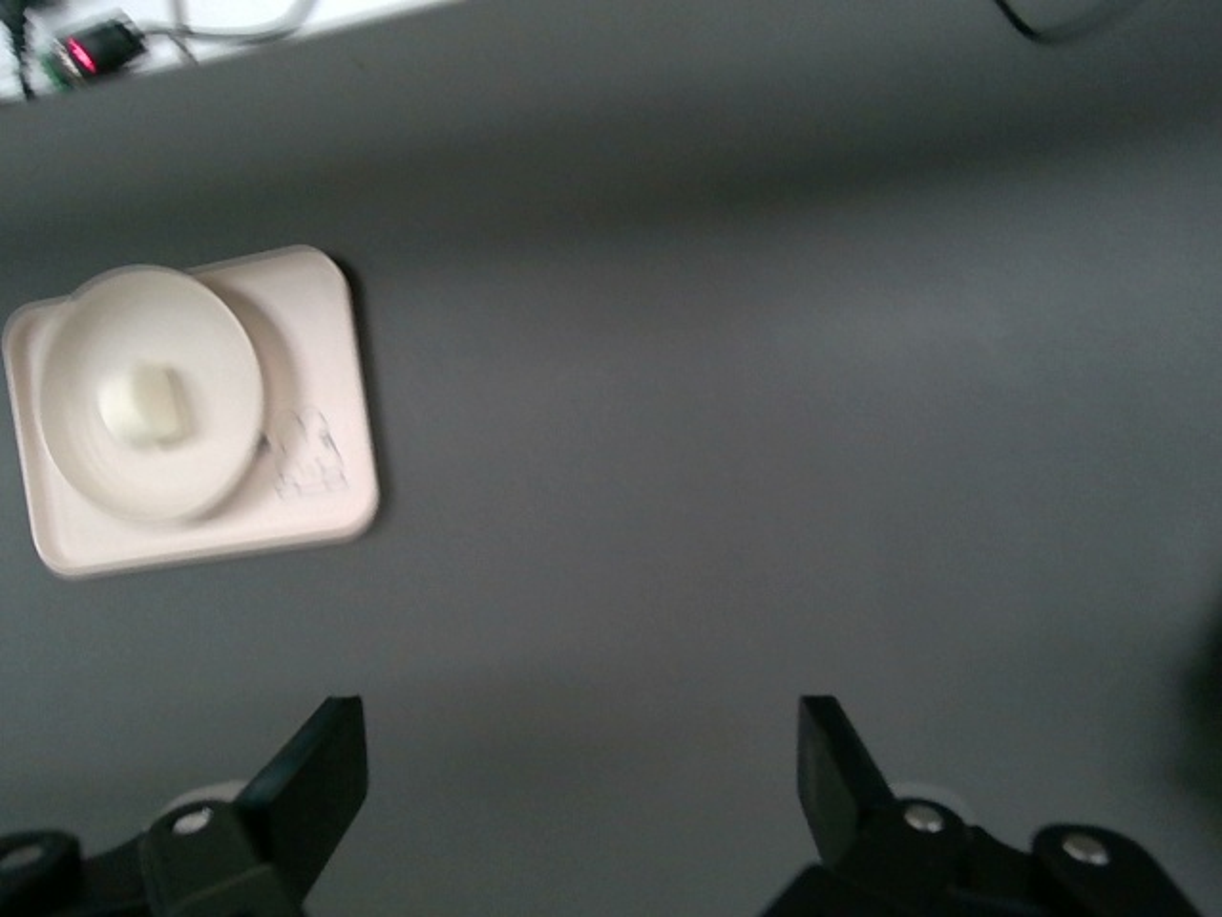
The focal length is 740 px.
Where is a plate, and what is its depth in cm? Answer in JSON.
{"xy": [86, 365], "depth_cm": 60.2}
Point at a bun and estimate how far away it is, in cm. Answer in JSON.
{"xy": [149, 405], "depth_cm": 59.5}
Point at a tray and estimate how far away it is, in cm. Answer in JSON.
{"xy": [316, 383], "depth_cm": 57.5}
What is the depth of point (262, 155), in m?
0.580
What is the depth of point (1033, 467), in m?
0.500
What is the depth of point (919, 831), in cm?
10.0
